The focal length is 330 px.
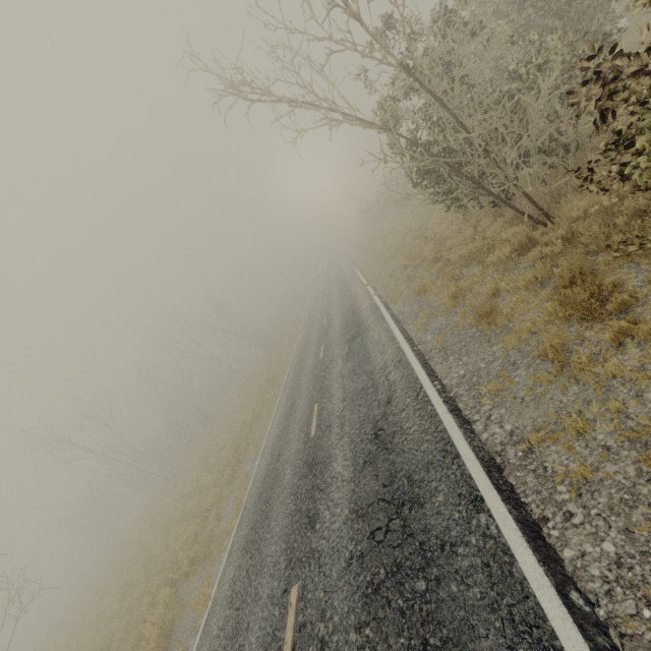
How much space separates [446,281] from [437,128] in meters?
4.19

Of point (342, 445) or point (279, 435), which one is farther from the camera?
point (279, 435)

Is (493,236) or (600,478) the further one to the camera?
(493,236)

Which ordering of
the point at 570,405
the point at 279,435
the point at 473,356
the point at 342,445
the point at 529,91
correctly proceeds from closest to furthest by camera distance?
1. the point at 570,405
2. the point at 473,356
3. the point at 342,445
4. the point at 529,91
5. the point at 279,435

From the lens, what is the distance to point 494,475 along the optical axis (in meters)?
4.06

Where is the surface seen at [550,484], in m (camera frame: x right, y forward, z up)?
(2.46, 3.56, -1.74)

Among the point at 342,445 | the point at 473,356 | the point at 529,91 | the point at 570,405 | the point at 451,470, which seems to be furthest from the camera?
the point at 529,91

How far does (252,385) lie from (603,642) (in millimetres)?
27829

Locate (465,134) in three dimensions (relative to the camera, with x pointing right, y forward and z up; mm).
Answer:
(2853, 6641, 3891)

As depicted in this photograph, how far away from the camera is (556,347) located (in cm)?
439

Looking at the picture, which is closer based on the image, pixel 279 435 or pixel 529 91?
pixel 529 91

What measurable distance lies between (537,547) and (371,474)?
3.03 m

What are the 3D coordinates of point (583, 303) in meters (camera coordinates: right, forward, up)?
(3.53, 4.46, 0.30)

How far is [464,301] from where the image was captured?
7969 mm

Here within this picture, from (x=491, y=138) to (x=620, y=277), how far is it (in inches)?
236

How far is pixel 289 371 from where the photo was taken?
19719 millimetres

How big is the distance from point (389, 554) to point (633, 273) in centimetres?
522

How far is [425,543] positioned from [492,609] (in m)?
1.06

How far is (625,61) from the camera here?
3.54 m

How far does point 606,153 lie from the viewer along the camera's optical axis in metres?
4.17

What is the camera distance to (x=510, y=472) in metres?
4.01

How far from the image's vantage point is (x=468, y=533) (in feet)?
12.3
